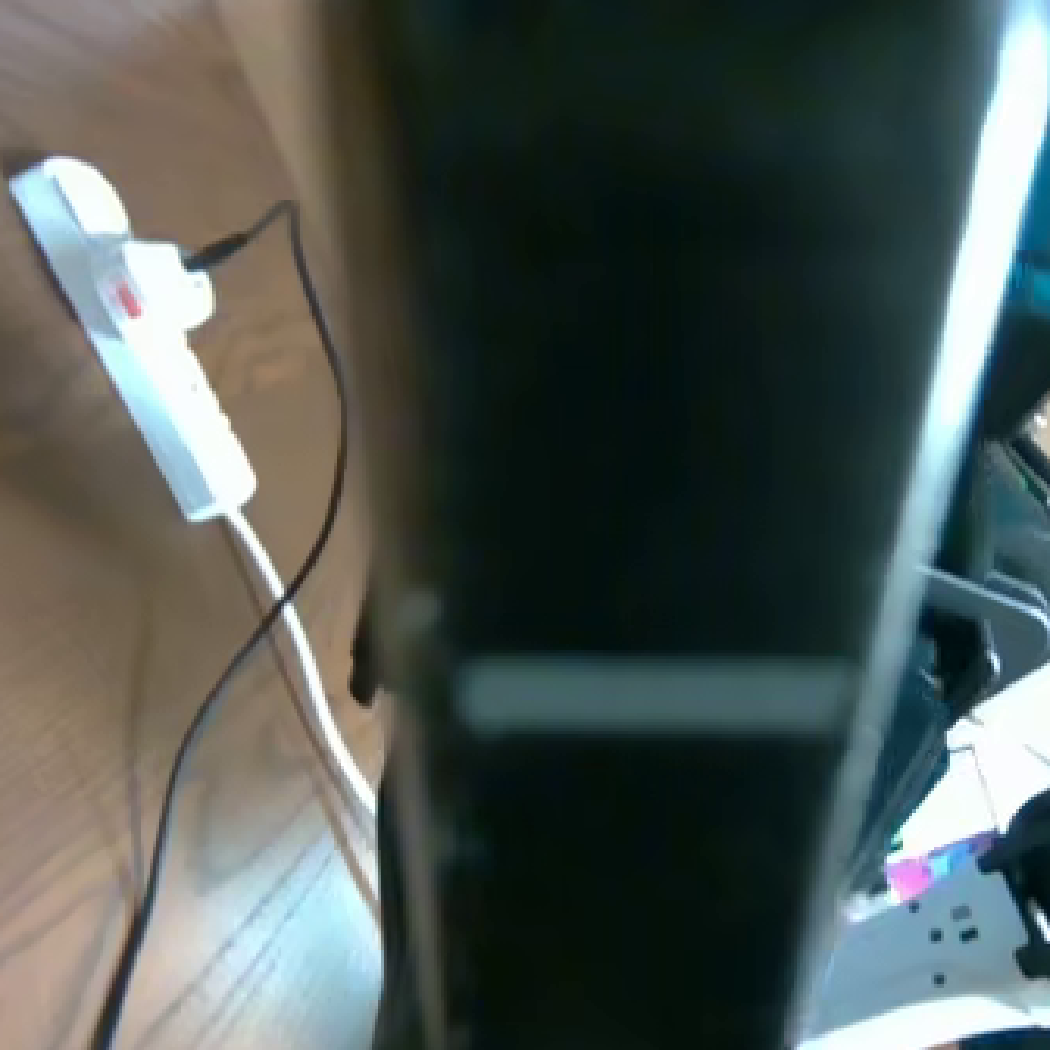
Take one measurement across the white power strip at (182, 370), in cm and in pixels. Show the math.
True span ≈ 20.7 cm
Edges: (66, 158), (251, 496)
Span in pixels = √((251 - 66)² + (496 - 158)²) = 385 px
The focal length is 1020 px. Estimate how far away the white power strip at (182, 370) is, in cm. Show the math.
Depth = focal length · true span / span in pixels = 1020 · 20.7 / 385 = 54.8 cm
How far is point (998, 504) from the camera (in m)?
0.250
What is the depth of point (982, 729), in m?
0.293
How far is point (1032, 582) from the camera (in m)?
0.258
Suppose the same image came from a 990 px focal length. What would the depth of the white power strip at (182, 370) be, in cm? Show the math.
Depth = focal length · true span / span in pixels = 990 · 20.7 / 385 = 53.2 cm
